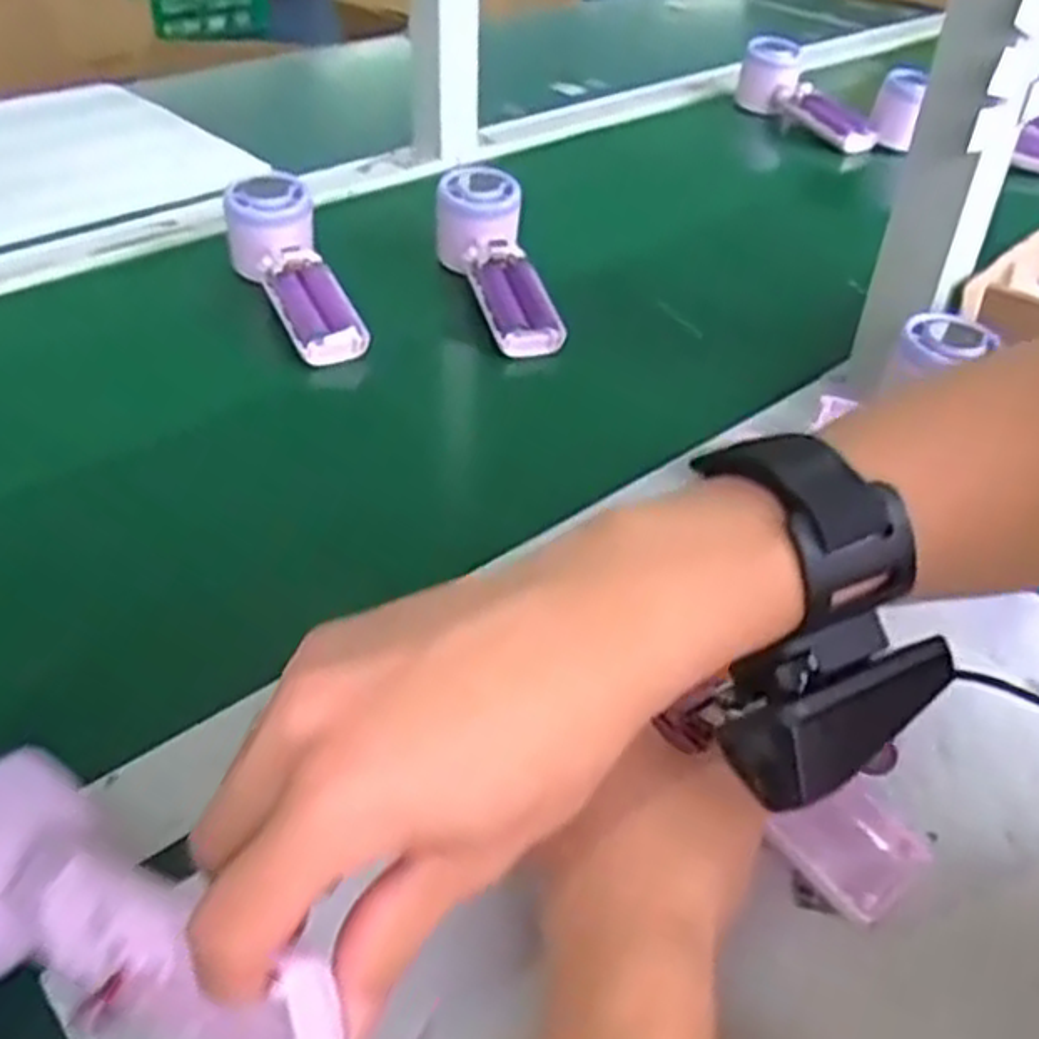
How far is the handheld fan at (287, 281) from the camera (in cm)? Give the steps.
Endpoints: (248, 178), (329, 366)
Actual size ≈ 13.0 cm
Size in pixels = √((329 − 248)² + (366 − 178)²) = 205 px
Focal length ≈ 1030 px
Depth = focal length × actual size / size in pixels = 1030 × 13.0 / 205 = 65.3 cm
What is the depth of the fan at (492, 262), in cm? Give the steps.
Endpoints: (462, 165), (524, 359)
Actual size ≈ 13.3 cm
Size in pixels = √((524 − 462)² + (359 − 165)²) = 204 px
Depth = focal length × actual size / size in pixels = 1030 × 13.3 / 204 = 67.2 cm
